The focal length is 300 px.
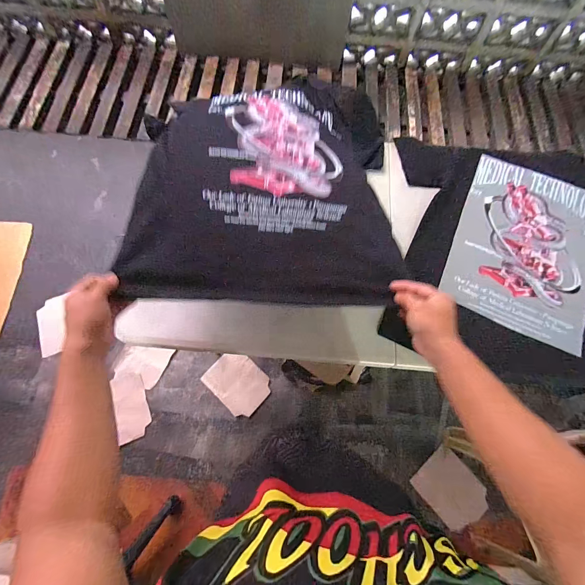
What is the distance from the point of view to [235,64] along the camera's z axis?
2010 millimetres

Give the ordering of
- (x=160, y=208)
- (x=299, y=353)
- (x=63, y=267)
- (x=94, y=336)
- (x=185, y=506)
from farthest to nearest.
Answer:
1. (x=63, y=267)
2. (x=185, y=506)
3. (x=299, y=353)
4. (x=160, y=208)
5. (x=94, y=336)

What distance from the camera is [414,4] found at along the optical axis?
67.52 inches

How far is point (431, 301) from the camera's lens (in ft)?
1.497

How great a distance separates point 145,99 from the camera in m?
1.896

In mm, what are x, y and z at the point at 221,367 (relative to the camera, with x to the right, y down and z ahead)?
(-309, 326, 1324)

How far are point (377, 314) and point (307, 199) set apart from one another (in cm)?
28.6

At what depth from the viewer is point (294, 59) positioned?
1978 mm

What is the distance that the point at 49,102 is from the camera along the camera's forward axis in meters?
1.887

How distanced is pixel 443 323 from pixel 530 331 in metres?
0.390

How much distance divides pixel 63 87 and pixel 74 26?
1.428ft

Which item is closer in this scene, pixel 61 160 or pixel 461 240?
pixel 461 240

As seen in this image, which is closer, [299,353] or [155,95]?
[299,353]

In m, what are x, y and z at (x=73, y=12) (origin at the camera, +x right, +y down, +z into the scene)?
(-1.385, -1.768, 1.925)

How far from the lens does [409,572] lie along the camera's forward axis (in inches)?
9.15

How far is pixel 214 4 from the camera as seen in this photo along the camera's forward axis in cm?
185.6

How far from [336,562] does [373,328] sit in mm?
472

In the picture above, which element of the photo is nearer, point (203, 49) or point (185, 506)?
point (185, 506)

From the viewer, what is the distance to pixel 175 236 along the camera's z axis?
0.532 metres

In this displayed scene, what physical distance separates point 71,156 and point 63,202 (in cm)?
30.9

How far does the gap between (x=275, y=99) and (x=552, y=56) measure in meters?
2.269

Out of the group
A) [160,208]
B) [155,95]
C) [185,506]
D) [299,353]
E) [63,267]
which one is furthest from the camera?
[155,95]

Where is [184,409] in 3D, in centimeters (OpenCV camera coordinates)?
(-45.5, 49.2, 128.2)
